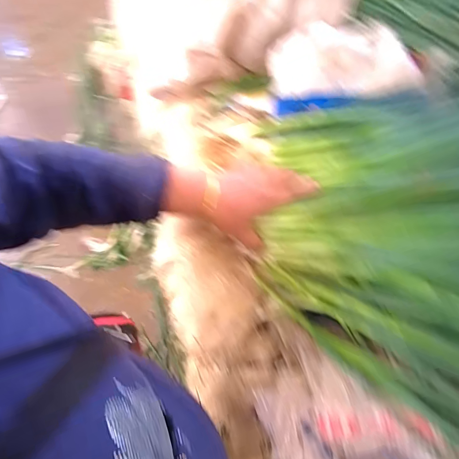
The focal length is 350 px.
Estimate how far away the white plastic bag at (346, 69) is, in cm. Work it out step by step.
Opposite edges: (270, 89), (418, 65)
True span ≈ 23.7 cm
Span in the image = √((418 - 270)² + (89 - 65)²) = 150 px
Distance from the camera = focal length × true span / span in the image = 350 × 23.7 / 150 = 55.3 cm
